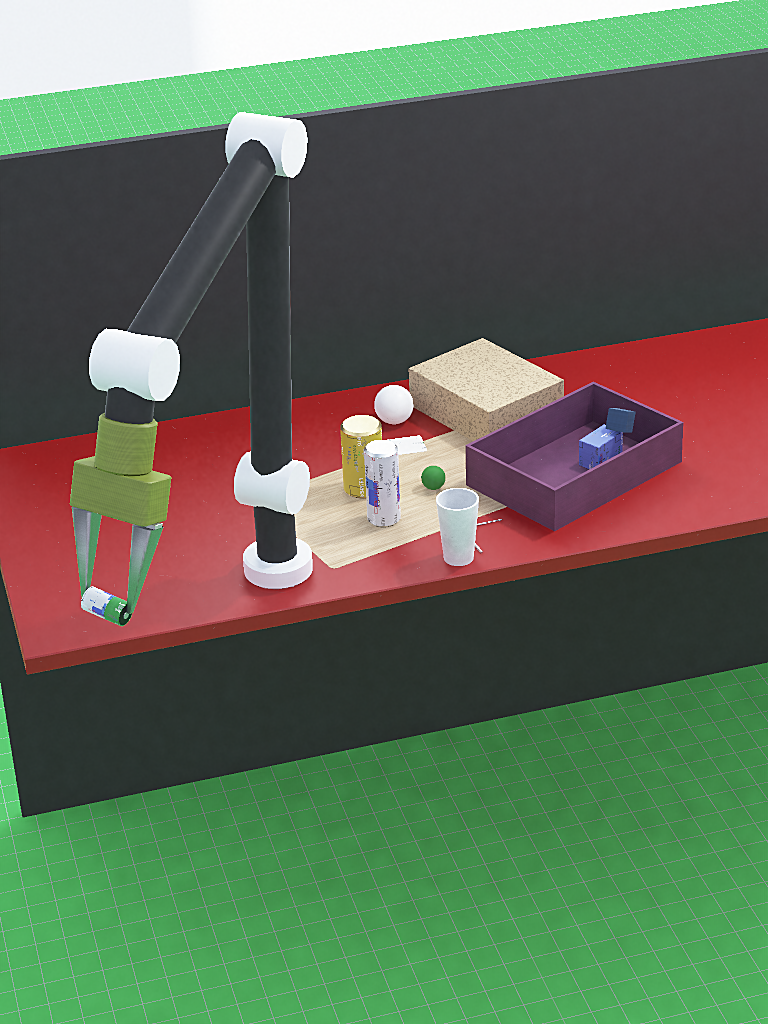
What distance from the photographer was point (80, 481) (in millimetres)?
2759

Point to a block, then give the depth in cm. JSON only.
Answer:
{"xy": [620, 420], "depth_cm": 348.8}

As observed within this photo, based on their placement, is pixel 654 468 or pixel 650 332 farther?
pixel 650 332

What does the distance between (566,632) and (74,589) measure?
4.577ft

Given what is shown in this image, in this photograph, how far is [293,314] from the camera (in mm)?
3824

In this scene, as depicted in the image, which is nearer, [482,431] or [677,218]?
[482,431]

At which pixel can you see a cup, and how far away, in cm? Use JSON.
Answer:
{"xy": [458, 524], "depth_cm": 323.2}

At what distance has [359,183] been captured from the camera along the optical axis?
3.73 meters

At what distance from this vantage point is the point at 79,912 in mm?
3976

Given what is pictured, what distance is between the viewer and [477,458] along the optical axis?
3431mm

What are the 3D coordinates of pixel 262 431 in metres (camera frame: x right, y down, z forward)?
(-0.178, -0.118, 3.133)

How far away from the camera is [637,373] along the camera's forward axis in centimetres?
378.7

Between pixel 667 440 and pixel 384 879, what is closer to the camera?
pixel 667 440

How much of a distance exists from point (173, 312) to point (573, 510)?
2.877 ft

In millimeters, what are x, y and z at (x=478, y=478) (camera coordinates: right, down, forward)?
(152, -54, 3450)

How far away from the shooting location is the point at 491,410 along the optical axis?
354.0cm

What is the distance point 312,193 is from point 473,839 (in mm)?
1282

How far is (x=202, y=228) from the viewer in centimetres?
283.2

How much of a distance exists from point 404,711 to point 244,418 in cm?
90.9
